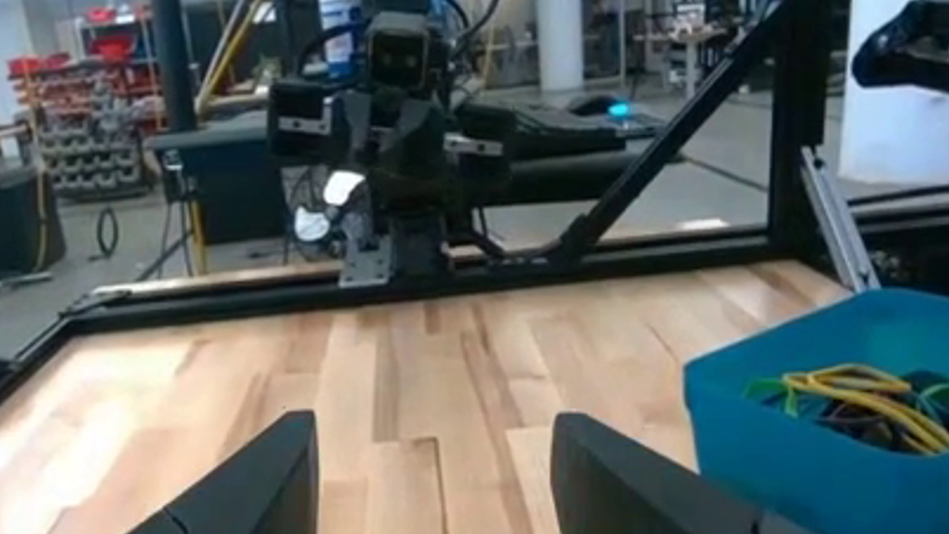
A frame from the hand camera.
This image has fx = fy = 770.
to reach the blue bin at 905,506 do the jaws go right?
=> yes
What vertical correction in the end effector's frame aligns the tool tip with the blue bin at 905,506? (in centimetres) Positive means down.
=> 10.5
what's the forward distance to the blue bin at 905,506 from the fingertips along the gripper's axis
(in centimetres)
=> 13.9
